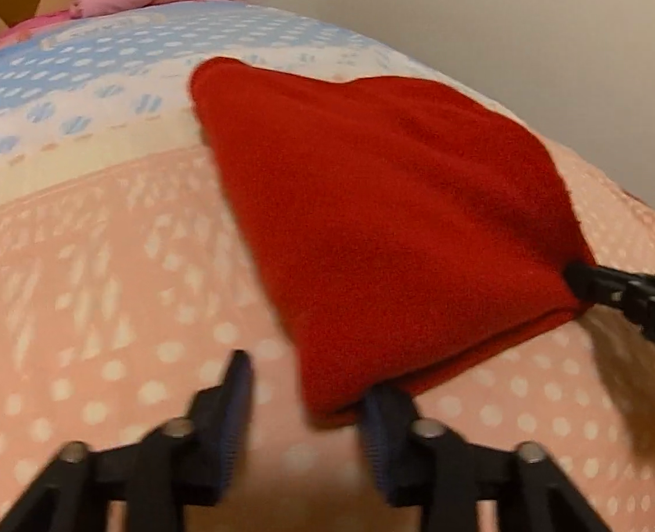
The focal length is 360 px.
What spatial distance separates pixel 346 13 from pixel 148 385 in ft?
6.336

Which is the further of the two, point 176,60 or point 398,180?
point 176,60

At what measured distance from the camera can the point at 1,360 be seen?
9.9cm

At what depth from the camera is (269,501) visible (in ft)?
0.306

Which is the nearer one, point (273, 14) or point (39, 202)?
point (39, 202)

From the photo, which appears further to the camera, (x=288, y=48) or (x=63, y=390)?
(x=288, y=48)

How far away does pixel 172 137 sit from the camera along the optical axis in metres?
0.234

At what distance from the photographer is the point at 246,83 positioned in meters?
0.214

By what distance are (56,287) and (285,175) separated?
0.120 meters

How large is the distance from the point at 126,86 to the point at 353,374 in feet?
1.168

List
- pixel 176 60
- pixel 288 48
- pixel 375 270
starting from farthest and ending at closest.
1. pixel 288 48
2. pixel 176 60
3. pixel 375 270

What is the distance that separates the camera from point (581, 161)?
16.38 inches

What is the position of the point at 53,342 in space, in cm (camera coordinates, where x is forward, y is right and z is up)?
(11.3, -11.2, -3.2)

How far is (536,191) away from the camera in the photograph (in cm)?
15.7

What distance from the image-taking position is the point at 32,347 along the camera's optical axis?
109 mm

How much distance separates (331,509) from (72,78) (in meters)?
0.521

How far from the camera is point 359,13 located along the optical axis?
144.2cm

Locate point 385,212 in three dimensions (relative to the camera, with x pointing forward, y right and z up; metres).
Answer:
(0.134, 0.022, 0.020)

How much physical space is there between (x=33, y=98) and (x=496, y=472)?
1.678ft

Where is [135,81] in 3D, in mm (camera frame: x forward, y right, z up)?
(300, -198, 198)

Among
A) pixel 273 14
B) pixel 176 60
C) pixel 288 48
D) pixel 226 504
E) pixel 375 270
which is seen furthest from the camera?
pixel 273 14

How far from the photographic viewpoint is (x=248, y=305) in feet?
0.478

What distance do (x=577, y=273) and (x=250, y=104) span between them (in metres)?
0.208
